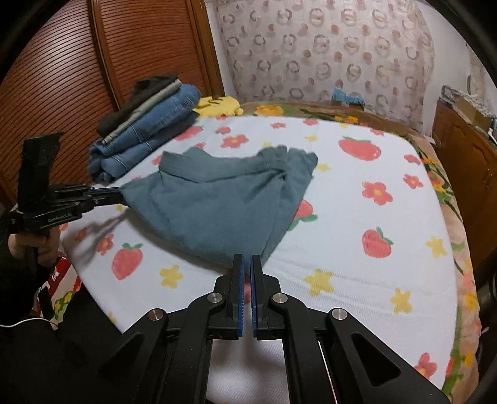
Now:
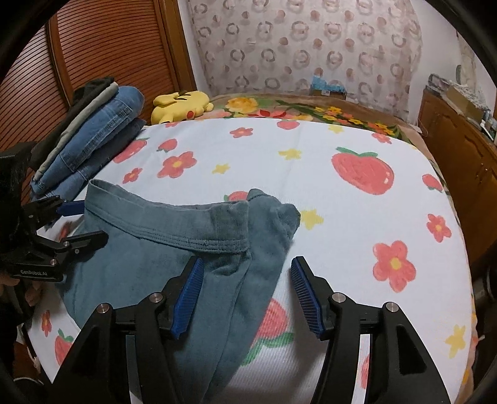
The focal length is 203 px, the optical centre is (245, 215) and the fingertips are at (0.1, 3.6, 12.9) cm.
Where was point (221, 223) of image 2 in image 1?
[269, 156]
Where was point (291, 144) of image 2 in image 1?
[312, 133]
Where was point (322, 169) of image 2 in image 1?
[331, 147]
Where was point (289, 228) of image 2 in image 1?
[311, 163]
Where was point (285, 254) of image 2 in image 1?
[310, 178]
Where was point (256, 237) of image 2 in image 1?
[292, 164]
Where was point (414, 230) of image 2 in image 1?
[393, 180]
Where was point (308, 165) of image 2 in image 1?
[323, 144]
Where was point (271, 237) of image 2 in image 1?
[302, 165]
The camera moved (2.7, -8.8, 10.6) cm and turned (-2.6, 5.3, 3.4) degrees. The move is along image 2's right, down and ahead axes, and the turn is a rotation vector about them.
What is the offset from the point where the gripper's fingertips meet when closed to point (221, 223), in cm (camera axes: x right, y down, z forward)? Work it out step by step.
In image 1: (269, 156)
Lens distortion: small
Without the rotation = (269, 156) rotated by (2.6, -5.3, -3.4) degrees = (246, 145)
Disparity in y = 145 - 223 = -78 px
Pixels from centre = 145 - 215 = -70 px
Depth = (focal length * move down - pixels from centre * move ahead) / disparity = (203 * (-8.8) - (-70) * 10.6) / (-78) = (-1786.4 - (-742)) / (-78) = -1044.4 / (-78) = 13.4 cm
Right of the camera = (x - centre x) * depth / focal length = (221 - 245) * 13.4 / 203 = -1.6 cm
Down from the camera = (y - centre y) * depth / focal length = (223 - 215) * 13.4 / 203 = 0.5 cm
Offset = (right, down, depth) - fingertips = (-1.6, 0.5, 13.4) - (0.1, 3.6, 12.9) = (-1.7, -3.1, 0.5) cm
Would closing now pinch that exact spot? no
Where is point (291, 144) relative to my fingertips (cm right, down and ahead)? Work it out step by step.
In image 1: (312, 133)
Lens distortion: too large to triangulate
Estimated depth ~ 25.0 cm
Right of the camera ~ 6.1 cm
Down from the camera ~ -9.3 cm
Offset = (right, down, depth) - fingertips = (6.1, -9.3, 25.0) - (0.1, 3.6, 12.9) = (6.0, -12.9, 12.1) cm
Would closing now pinch that exact spot? no
